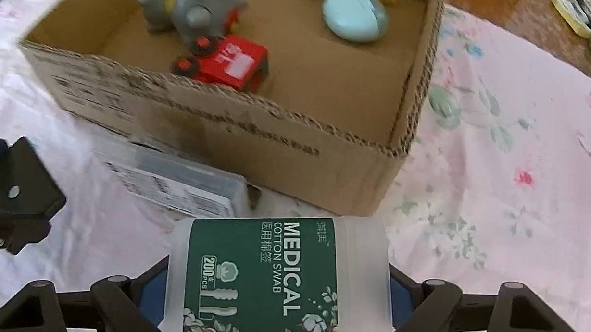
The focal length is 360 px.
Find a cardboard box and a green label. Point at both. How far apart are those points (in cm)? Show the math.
Cardboard box: at (328, 134), depth ≈ 14.5 cm
Green label: at (261, 295), depth ≈ 11.1 cm
Gap across the image ≈ 6.1 cm
Depth gap = 14.5 - 11.1 = 3.4 cm
Distance = √(gap across the image² + depth gap²) = √(6.1² + 3.4²) = 7.0 cm
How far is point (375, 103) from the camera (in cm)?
23.0
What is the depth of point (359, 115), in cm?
22.7
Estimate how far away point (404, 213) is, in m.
0.213
